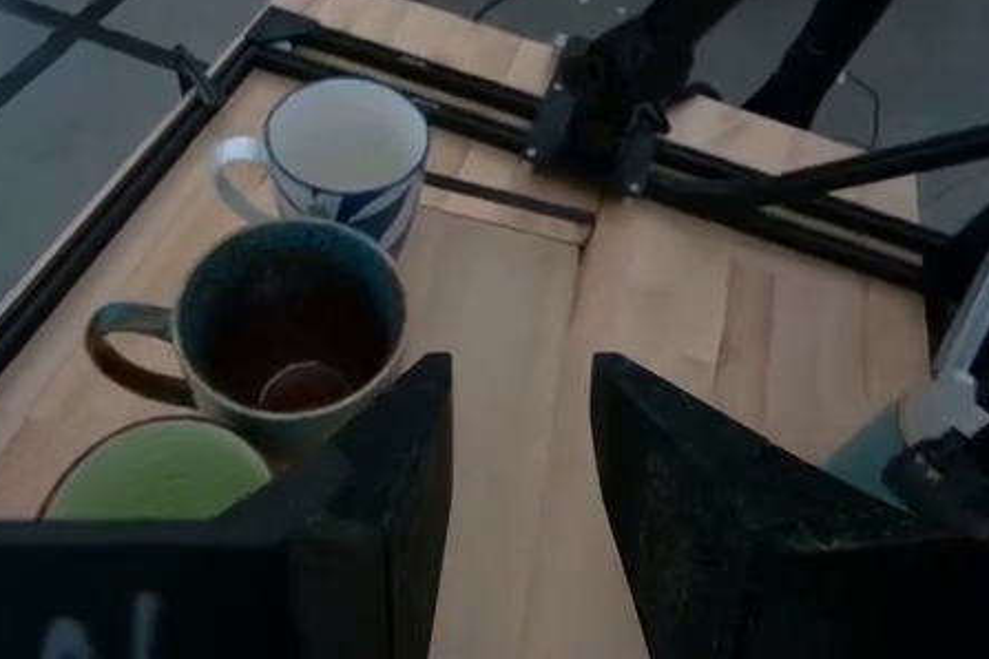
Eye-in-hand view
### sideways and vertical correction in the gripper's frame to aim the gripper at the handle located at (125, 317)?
The in-plane displacement from the gripper axis to the handle located at (125, 317) amounts to 0.155 m left and 0.067 m down.

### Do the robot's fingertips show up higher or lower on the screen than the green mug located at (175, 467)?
In the image, the robot's fingertips appear higher than the green mug located at (175, 467).

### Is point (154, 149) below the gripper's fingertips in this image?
No.

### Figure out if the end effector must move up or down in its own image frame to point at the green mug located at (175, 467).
In the camera picture, the vertical way to aim at the green mug located at (175, 467) is down.

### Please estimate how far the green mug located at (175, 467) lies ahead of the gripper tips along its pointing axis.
The axial distance from the jaws to the green mug located at (175, 467) is 0.142 m.

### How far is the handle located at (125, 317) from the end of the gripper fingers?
The handle located at (125, 317) is located 0.245 m from the end effector's fingertips.

